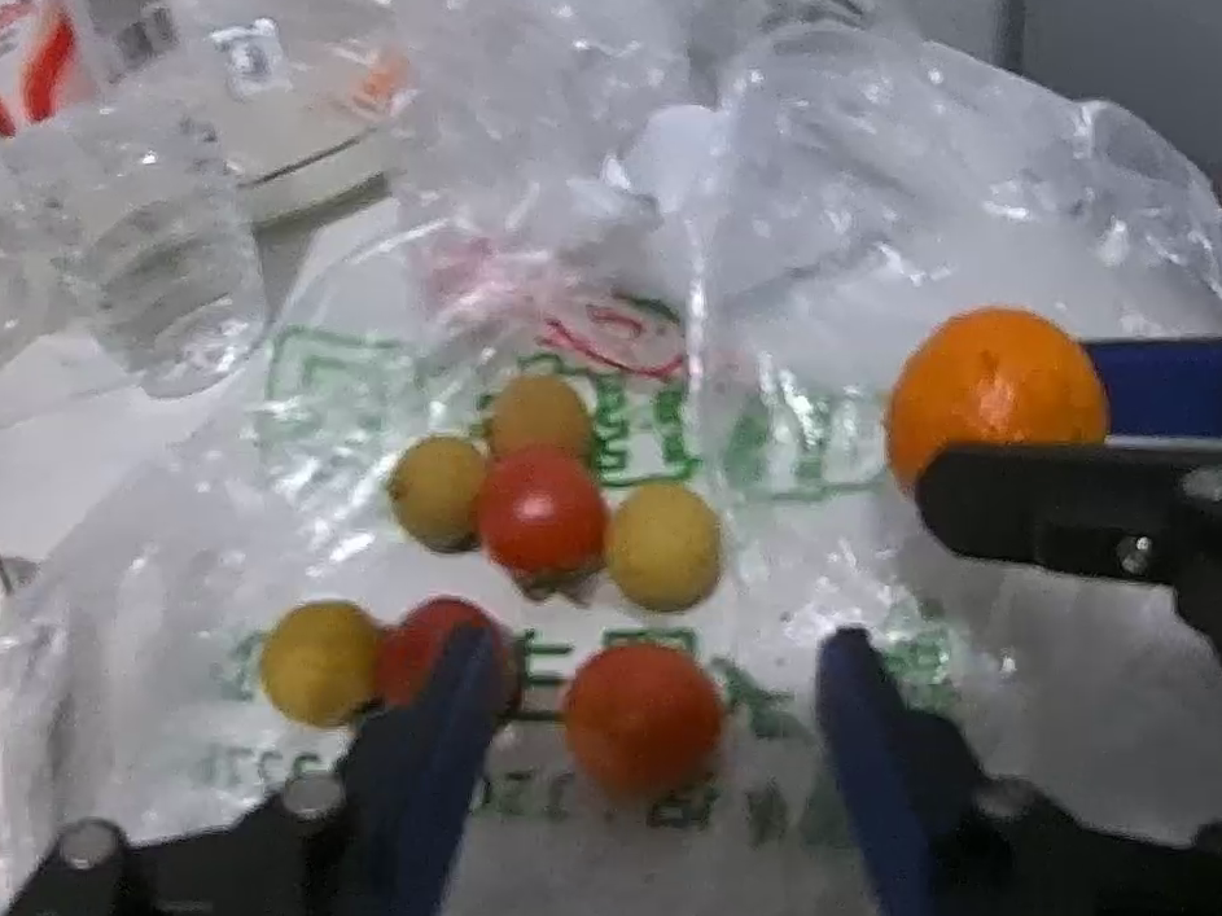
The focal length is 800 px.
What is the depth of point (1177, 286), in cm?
15.7
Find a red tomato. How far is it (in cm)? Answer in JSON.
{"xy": [644, 715], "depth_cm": 12.1}
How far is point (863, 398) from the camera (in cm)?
19.3
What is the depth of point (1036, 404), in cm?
11.3
